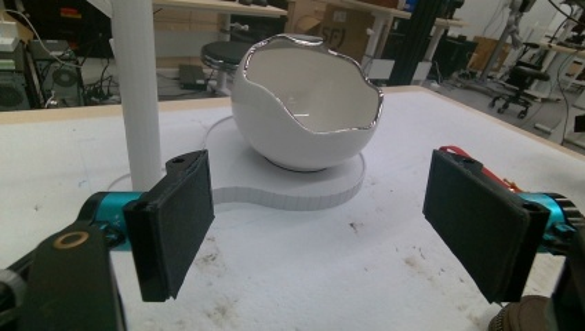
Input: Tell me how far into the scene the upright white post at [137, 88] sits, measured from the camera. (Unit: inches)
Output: Its depth is about 6.9 inches.
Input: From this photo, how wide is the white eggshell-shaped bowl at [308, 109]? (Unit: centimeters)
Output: Around 12.4 centimeters across.
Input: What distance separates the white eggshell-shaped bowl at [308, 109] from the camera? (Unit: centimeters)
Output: Depth: 32.6 centimeters.
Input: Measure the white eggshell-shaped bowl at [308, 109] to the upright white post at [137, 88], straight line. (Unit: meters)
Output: That's roughly 0.187 meters.
